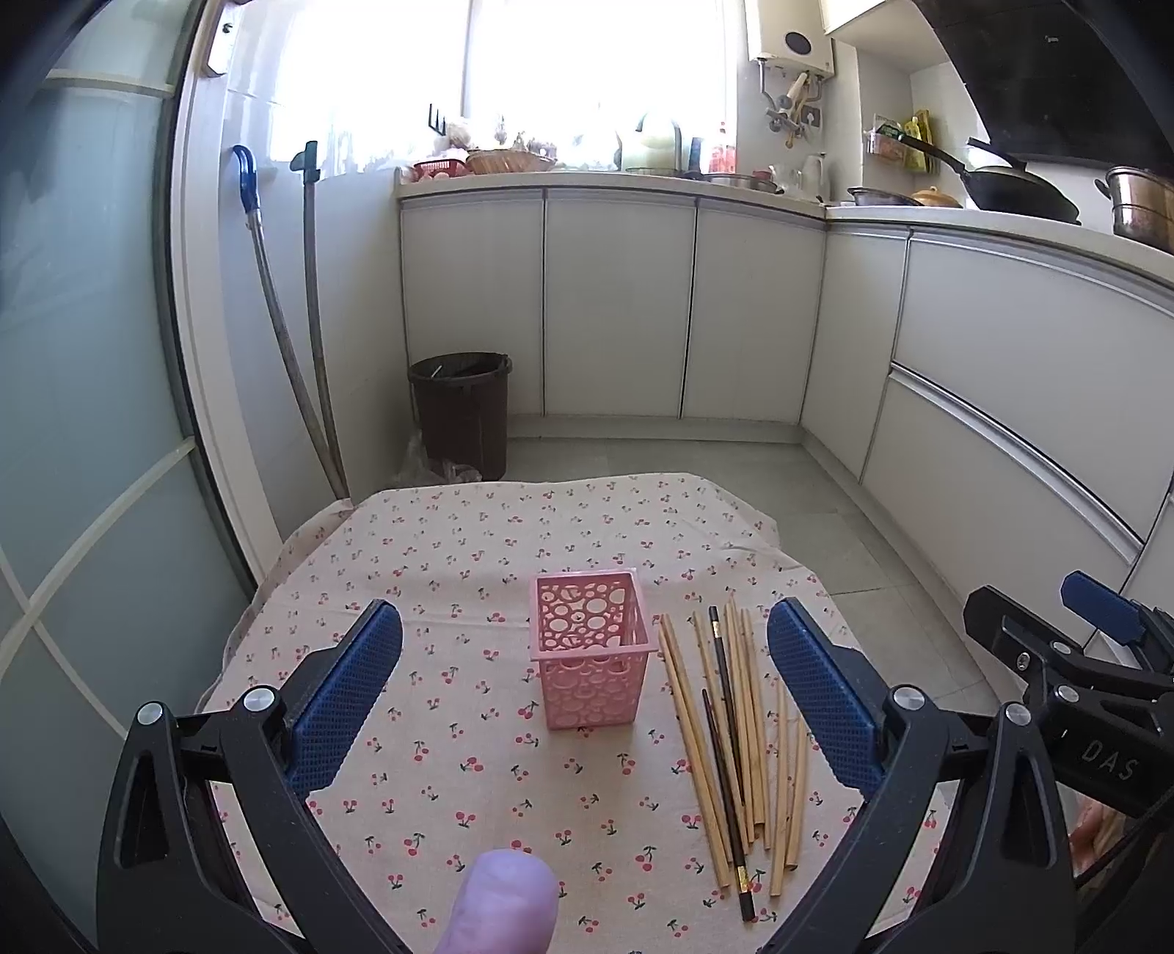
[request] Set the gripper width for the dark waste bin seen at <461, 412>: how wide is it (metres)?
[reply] 0.220 metres
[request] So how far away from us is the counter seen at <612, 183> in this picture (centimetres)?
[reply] 97.8 centimetres
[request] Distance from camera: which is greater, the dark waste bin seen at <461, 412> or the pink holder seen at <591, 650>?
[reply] the dark waste bin
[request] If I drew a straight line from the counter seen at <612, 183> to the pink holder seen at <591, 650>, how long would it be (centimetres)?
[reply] 112.4 centimetres
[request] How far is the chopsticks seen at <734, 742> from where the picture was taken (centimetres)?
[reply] 28.9 centimetres
